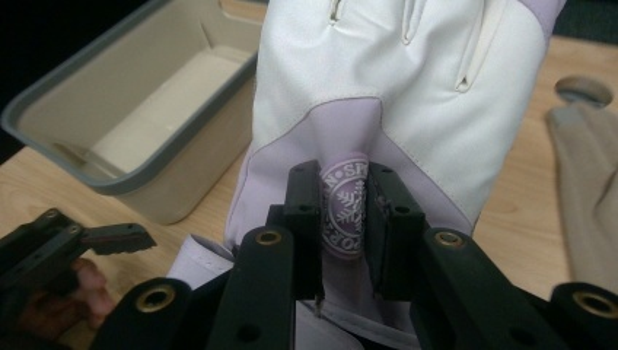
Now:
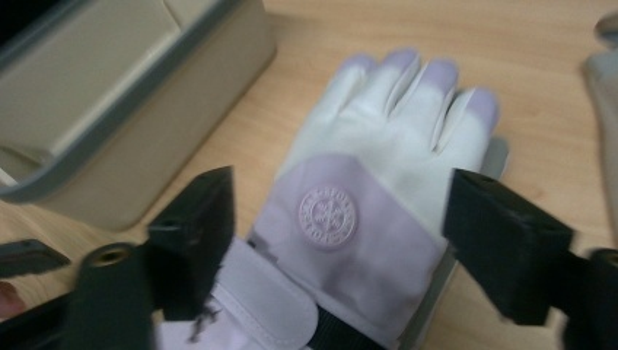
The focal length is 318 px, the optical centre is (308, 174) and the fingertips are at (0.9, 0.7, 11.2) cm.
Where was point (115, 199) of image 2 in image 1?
[176, 196]
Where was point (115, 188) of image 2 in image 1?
[178, 187]
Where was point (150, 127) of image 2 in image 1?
[210, 139]
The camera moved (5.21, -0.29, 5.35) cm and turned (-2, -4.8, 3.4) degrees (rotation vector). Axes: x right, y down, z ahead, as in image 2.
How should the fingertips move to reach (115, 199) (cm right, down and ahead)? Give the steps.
Match in image 1: (176, 196)
Lens distortion: small
Without the rotation = (176, 196) rotated by (2, 4.8, -3.4) degrees = (208, 191)
Disparity in x = 208 - 115 = 93 px
Pixels from centre = 208 - 308 = -100 px
Depth = (focal length * move right - pixels from centre * move ahead) / disparity = (318 * 5.21 - (-100) * 5.35) / 93 = (1656.78 - (-535)) / 93 = 2191.78 / 93 = 23.6 cm
Right of the camera = (x - centre x) * depth / focal length = (115 - 308) * 23.6 / 318 = -14.3 cm
Down from the camera = (y - centre y) * depth / focal length = (199 - 174) * 23.6 / 318 = 1.9 cm
Offset = (right, down, depth) - fingertips = (-14.3, 1.9, 23.6) - (0.9, 0.7, 11.2) = (-15.2, 1.2, 12.4) cm
Would closing now pinch that exact spot? no
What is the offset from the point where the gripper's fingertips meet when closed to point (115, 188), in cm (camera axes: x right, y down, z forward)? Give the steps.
Match in image 1: (178, 187)
Lens distortion: small
Without the rotation = (178, 187) rotated by (2, 4.8, -3.4) degrees = (209, 182)
Disparity in x = 209 - 115 = 94 px
Pixels from centre = 209 - 308 = -99 px
Depth = (focal length * move right - pixels from centre * move ahead) / disparity = (318 * 5.21 - (-99) * 5.35) / 94 = (1656.78 - (-529.65)) / 94 = 2186.43 / 94 = 23.3 cm
Right of the camera = (x - centre x) * depth / focal length = (115 - 308) * 23.3 / 318 = -14.1 cm
Down from the camera = (y - centre y) * depth / focal length = (188 - 174) * 23.3 / 318 = 1.0 cm
Offset = (right, down, depth) - fingertips = (-14.1, 1.0, 23.3) - (0.9, 0.7, 11.2) = (-15.0, 0.3, 12.1) cm
Would closing now pinch that exact spot? no
